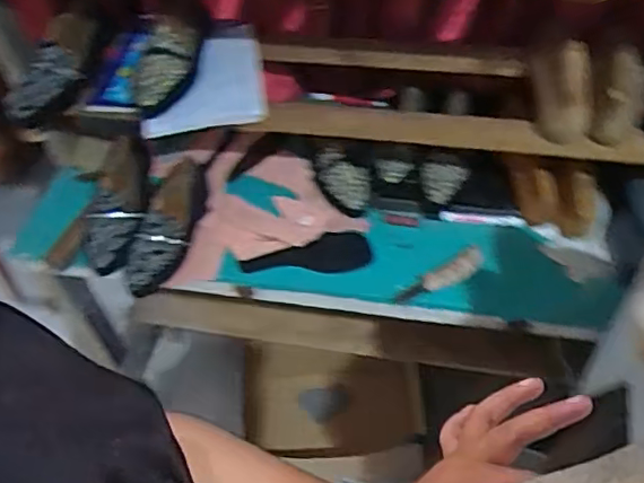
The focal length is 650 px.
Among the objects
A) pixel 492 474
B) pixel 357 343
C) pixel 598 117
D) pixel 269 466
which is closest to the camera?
pixel 492 474

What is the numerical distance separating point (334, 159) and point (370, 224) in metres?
0.115

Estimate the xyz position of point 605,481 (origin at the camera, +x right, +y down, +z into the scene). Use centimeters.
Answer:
(11.0, 9.3, 25.4)

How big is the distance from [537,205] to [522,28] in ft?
0.870

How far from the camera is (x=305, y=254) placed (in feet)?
3.145

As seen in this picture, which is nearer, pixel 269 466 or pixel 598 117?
pixel 269 466

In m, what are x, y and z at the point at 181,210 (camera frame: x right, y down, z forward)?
(-0.212, -0.047, 0.981)

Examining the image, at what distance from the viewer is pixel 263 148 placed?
1.086 meters

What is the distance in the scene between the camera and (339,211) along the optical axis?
1014mm

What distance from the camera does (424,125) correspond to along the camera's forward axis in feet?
2.803

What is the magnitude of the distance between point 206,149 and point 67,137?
0.756 feet

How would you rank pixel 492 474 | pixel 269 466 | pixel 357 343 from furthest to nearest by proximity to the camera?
pixel 357 343, pixel 269 466, pixel 492 474

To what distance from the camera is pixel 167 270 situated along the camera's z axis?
92.9cm

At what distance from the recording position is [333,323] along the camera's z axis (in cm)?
134.4

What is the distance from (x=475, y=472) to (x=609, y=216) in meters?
0.693

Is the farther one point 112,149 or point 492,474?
point 112,149

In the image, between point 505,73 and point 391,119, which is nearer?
point 391,119

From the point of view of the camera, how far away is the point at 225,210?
1.040 metres

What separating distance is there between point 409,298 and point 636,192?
378 mm

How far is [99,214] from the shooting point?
0.955m

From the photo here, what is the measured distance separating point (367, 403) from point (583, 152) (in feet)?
2.795

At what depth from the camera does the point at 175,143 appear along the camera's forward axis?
1.099m

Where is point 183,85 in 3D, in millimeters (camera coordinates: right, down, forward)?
(-182, -205, 855)
